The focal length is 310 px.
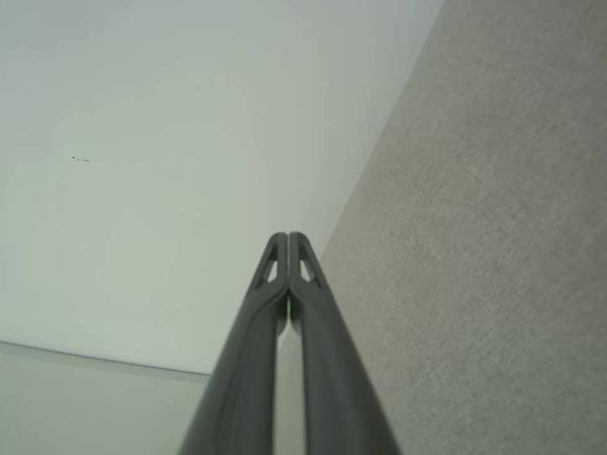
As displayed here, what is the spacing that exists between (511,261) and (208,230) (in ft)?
2.072

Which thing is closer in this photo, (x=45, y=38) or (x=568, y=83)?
(x=568, y=83)

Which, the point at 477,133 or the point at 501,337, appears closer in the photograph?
the point at 501,337

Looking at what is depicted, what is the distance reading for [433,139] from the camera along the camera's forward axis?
0.270 m

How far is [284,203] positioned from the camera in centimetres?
67.6

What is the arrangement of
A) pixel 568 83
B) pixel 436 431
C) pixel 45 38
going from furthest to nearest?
pixel 45 38 → pixel 436 431 → pixel 568 83

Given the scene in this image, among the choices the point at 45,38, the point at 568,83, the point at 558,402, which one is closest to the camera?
the point at 558,402

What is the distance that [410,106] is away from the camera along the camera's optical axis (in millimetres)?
326

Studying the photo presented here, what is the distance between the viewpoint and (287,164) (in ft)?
2.058

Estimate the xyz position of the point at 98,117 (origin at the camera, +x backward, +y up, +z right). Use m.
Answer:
(-0.558, 0.211, -0.393)

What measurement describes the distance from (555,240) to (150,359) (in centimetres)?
109.4

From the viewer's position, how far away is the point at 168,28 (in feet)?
1.602

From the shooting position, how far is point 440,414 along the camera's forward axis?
19.3 centimetres

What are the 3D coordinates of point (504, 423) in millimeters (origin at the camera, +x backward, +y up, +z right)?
(-157, -99, 101)

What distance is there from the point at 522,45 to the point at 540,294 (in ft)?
0.517

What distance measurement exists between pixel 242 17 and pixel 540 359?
1.870ft

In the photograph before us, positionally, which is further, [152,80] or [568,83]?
[152,80]

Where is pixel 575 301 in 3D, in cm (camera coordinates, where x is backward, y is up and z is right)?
(-14.0, -3.3, 12.1)

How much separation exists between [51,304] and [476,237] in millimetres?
1033

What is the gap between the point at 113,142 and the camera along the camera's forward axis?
1.918ft

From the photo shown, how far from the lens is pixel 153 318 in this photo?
856mm

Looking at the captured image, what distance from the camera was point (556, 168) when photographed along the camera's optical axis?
0.526ft

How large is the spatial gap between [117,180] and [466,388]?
2.265 feet
